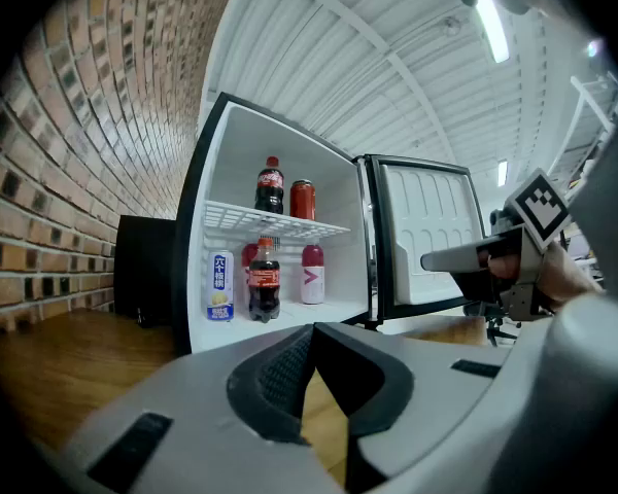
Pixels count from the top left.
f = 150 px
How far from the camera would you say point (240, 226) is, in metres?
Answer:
0.347 metres.
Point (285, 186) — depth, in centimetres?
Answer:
50.8 centimetres.
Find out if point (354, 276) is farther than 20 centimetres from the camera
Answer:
Yes.
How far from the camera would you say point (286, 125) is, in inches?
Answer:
11.2 inches.
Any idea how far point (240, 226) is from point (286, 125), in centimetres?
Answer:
25.4 centimetres.
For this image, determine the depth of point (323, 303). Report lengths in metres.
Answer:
0.417 metres.
